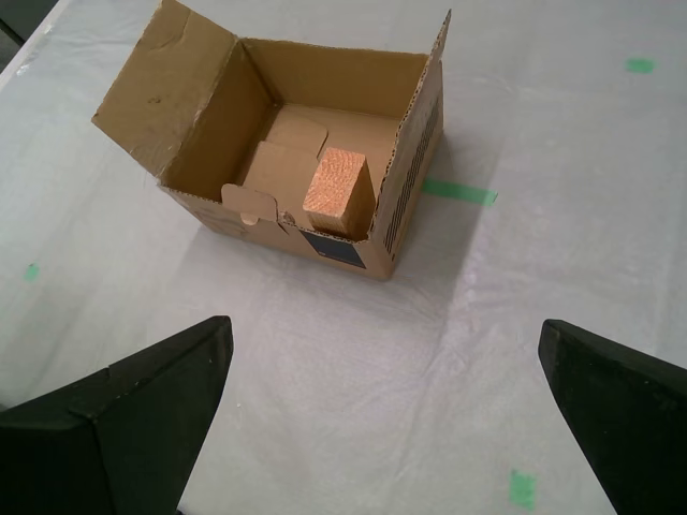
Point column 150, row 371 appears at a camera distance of 7 cm.
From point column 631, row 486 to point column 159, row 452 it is 9 cm.
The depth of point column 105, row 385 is 7 cm.
